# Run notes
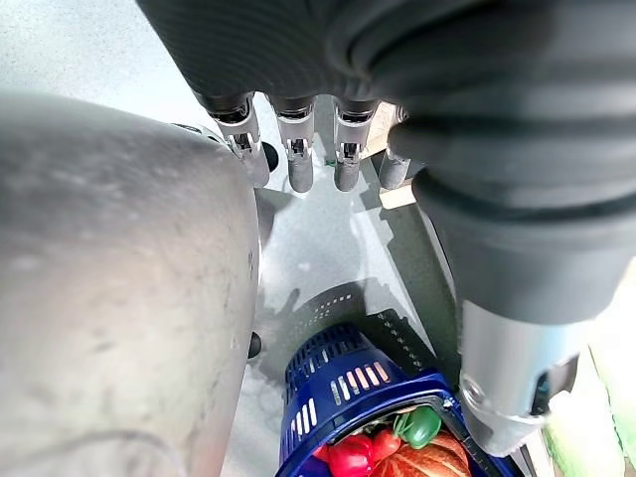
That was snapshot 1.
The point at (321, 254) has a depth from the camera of 70.2 centimeters.
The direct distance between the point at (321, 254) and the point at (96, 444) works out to 63.9 centimeters.
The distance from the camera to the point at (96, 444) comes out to 6.6 centimeters.
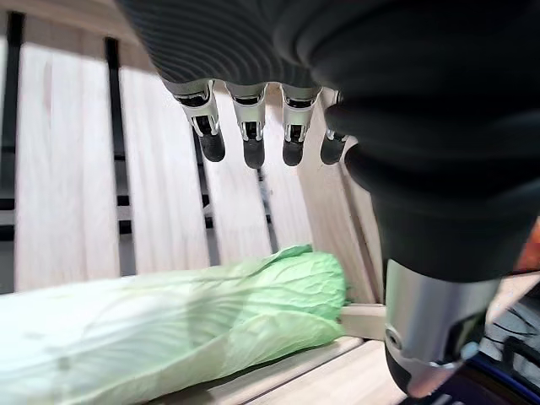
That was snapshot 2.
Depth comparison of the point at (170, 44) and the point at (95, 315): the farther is the point at (95, 315).
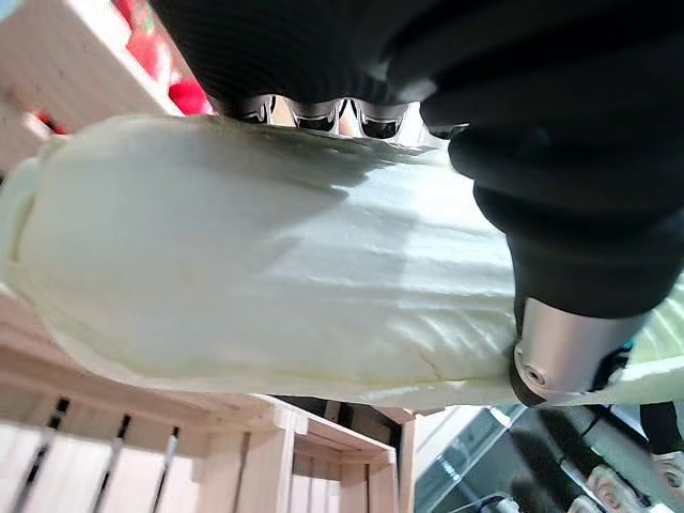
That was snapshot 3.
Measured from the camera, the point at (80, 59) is 20.5 centimeters away.
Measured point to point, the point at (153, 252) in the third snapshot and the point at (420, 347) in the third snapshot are 8.0 centimeters apart.
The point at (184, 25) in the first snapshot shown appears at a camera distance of 6.7 centimeters.
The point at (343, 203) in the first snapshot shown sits 67.7 centimeters from the camera.
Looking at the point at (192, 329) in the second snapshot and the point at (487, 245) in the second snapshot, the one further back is the point at (192, 329) in the second snapshot.
